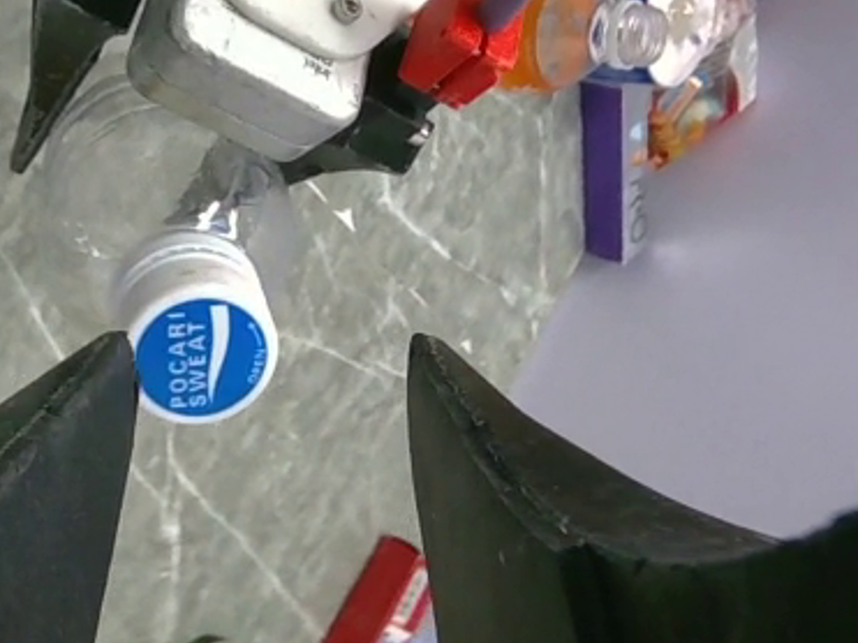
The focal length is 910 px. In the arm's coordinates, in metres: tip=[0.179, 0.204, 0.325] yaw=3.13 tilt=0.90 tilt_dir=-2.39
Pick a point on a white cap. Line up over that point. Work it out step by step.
White cap: at (193, 308)
Going straight down, the gripper lands at: (199, 324)
Offset right in the picture ≈ 0.000 m
Offset up in the picture ≈ 0.003 m
Picture right, in the arm's axes = (cos(yaw), sin(yaw)) = (cos(3.13), sin(3.13)) = (-1.000, 0.012)
Picture up, in the arm's axes = (-sin(yaw), cos(yaw)) = (-0.012, -1.000)
Move = offset right × picture right + offset up × picture up = 0.000 × (-1.000, 0.012) + 0.003 × (-0.012, -1.000) = (0.000, -0.003) m
Goal = tip + move = (0.179, 0.204) + (0.000, -0.003) = (0.179, 0.201) m
Length of the move = √(0.000² + (-0.003)²) = 0.003 m
Lined up before the move (within 0.02 m)? 0.003 < 0.02, so yes
